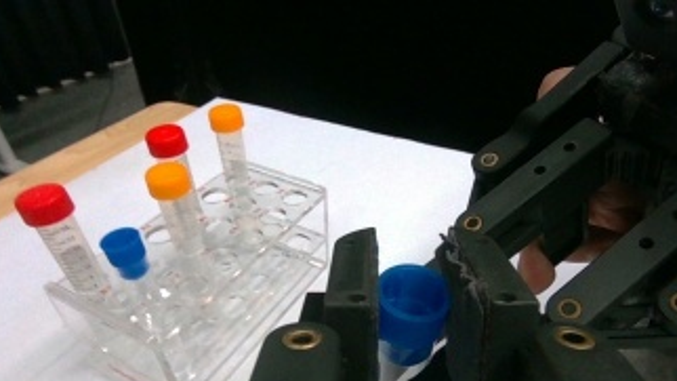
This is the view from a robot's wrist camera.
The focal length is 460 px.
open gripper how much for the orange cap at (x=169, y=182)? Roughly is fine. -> 2 cm
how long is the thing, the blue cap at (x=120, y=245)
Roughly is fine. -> 2 cm
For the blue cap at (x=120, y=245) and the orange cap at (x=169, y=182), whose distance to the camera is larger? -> The orange cap
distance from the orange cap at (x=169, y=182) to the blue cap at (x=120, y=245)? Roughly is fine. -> 5 cm
